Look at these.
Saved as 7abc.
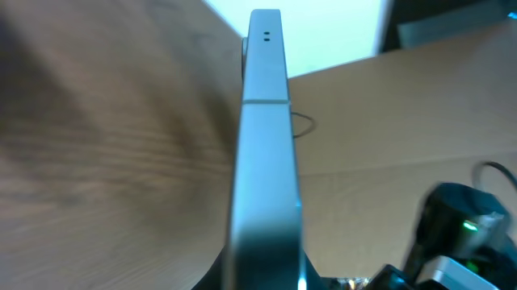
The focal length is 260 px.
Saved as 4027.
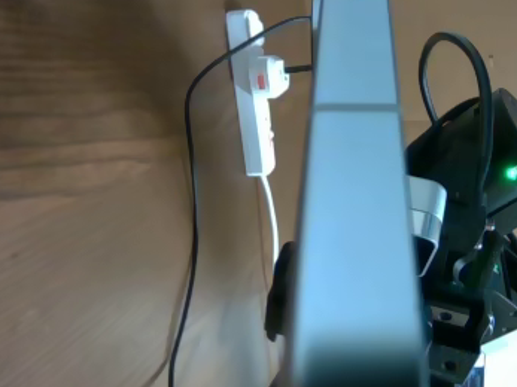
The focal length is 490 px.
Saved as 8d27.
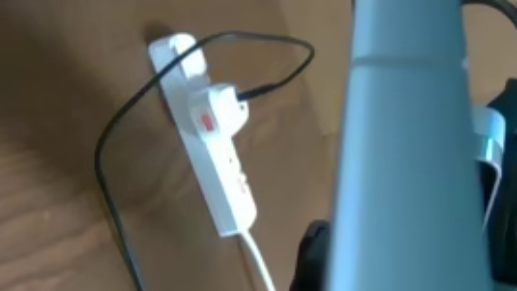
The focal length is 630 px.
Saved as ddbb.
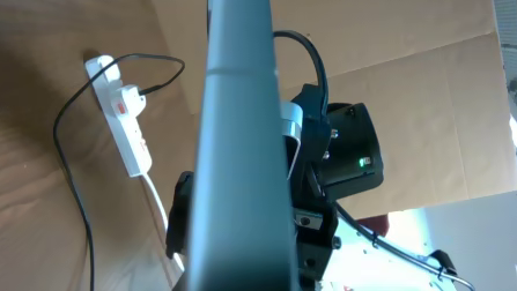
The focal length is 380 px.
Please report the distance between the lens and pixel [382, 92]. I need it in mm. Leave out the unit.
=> 960
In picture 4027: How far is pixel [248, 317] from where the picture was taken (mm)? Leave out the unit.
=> 635
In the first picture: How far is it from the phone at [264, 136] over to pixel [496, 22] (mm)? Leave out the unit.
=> 1135
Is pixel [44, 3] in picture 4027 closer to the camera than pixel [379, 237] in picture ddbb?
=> yes
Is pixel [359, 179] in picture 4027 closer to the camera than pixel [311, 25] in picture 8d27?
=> yes
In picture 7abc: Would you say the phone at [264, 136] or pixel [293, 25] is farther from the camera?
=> pixel [293, 25]
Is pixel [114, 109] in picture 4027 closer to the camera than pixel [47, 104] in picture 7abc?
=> no
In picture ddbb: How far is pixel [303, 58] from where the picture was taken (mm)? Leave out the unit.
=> 948
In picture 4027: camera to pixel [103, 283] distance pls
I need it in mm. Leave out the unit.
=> 375
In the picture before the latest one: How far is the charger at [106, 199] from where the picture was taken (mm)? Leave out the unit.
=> 520
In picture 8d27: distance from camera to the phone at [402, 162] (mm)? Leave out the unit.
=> 75
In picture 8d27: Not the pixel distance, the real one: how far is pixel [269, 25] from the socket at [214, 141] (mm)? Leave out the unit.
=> 364
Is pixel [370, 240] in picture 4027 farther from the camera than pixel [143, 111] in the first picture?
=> no
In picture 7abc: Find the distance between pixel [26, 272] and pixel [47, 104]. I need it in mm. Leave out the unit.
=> 132
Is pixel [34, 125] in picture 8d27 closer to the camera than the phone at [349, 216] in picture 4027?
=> no
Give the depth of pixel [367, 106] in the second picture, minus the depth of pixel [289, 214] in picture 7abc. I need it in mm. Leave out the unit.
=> 24
